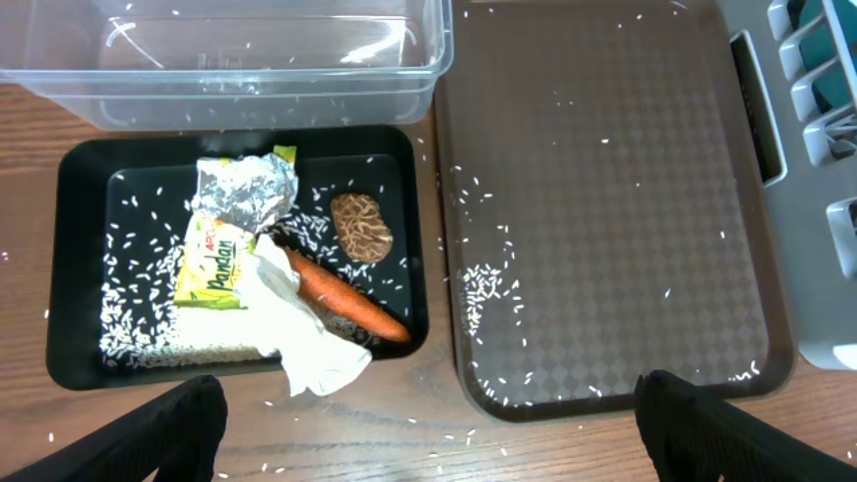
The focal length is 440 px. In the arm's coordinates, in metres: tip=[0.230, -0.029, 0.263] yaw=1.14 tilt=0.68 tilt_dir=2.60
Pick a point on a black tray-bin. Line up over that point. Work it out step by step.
Black tray-bin: pixel (81, 268)
Where the gripper would land: (398, 353)
Offset right in the image ~ -0.249 m
Offset up in the image ~ 0.060 m
Image right, in the arm's axes = (cos(yaw), sin(yaw)) = (cos(1.14), sin(1.14)) = (0.418, 0.909)
Image up, in the arm's axes = (-sin(yaw), cos(yaw)) = (-0.909, 0.418)
Move = offset right * image right + offset up * image up = -0.249 * (0.418, 0.909) + 0.060 * (-0.909, 0.418) = (-0.159, -0.201) m
Target = tip + move = (0.230, -0.029) + (-0.159, -0.201) = (0.071, -0.230) m
Length of the move = sqrt((-0.159)**2 + (-0.201)**2) = 0.256 m
Lined up already (within 0.02 m)? 0.256 >= 0.02, so no
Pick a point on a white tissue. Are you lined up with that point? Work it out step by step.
White tissue: pixel (300, 342)
Where the gripper would land: (398, 353)
Offset right in the image ~ -0.067 m
Offset up in the image ~ 0.008 m
Image right, in the arm's axes = (cos(yaw), sin(yaw)) = (cos(1.14), sin(1.14)) = (0.418, 0.909)
Image up, in the arm's axes = (-sin(yaw), cos(yaw)) = (-0.909, 0.418)
Move = offset right * image right + offset up * image up = -0.067 * (0.418, 0.909) + 0.008 * (-0.909, 0.418) = (-0.035, -0.058) m
Target = tip + move = (0.230, -0.029) + (-0.035, -0.058) = (0.195, -0.087) m
Length of the move = sqrt((-0.035)**2 + (-0.058)**2) = 0.068 m
Lined up (within 0.02 m)? 0.068 >= 0.02, so no
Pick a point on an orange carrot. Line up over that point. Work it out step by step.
Orange carrot: pixel (351, 297)
Where the gripper would land: (398, 353)
Offset right in the image ~ -0.038 m
Offset up in the image ~ 0.042 m
Image right, in the arm's axes = (cos(yaw), sin(yaw)) = (cos(1.14), sin(1.14)) = (0.418, 0.909)
Image up, in the arm's axes = (-sin(yaw), cos(yaw)) = (-0.909, 0.418)
Move = offset right * image right + offset up * image up = -0.038 * (0.418, 0.909) + 0.042 * (-0.909, 0.418) = (-0.054, -0.017) m
Target = tip + move = (0.230, -0.029) + (-0.054, -0.017) = (0.176, -0.046) m
Length of the move = sqrt((-0.054)**2 + (-0.017)**2) = 0.057 m
Lined up already (within 0.02 m)? 0.057 >= 0.02, so no
